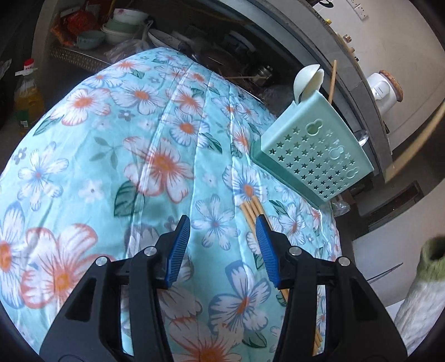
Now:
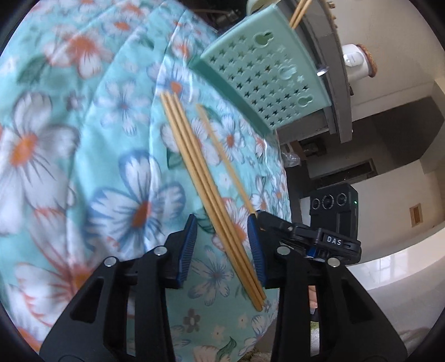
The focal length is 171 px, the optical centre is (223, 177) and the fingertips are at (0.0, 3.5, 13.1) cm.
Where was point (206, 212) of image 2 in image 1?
[283, 292]
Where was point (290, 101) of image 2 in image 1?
[340, 176]
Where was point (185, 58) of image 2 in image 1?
[247, 152]
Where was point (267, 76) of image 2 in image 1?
[319, 160]
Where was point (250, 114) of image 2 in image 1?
[306, 192]
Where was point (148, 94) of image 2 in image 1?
[231, 207]
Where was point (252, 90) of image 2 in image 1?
[308, 173]
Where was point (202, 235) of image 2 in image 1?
[280, 308]
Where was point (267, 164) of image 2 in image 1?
[323, 233]
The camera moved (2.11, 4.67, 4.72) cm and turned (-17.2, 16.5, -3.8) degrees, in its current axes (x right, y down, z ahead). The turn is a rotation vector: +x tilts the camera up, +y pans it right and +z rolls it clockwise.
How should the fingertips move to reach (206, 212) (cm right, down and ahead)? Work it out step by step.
Same point in image 1: (283, 292)
Lens distortion: too large to triangulate
Estimated depth ~ 13.8 cm
Right of the camera = (x - centre x) * depth / focal length = (206 - 223) * 13.8 / 171 = -1.4 cm
Down from the camera = (y - centre y) * depth / focal length = (212 - 177) * 13.8 / 171 = 2.8 cm
Offset = (right, down, depth) - fingertips = (-1.4, 2.8, 13.8) - (0.0, 3.5, 13.1) = (-1.4, -0.7, 0.7) cm
Between the fingers? maybe
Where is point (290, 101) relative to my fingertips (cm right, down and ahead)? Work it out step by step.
Same point in image 1: (340, 176)
Lens distortion: too large to triangulate
Estimated depth ~ 23.3 cm
Right of the camera ~ 10.4 cm
Down from the camera ~ -11.7 cm
Offset = (right, down, depth) - fingertips = (10.4, -11.7, 23.3) - (0.0, 3.5, 13.1) = (10.4, -15.2, 10.2) cm
Between the fingers? no
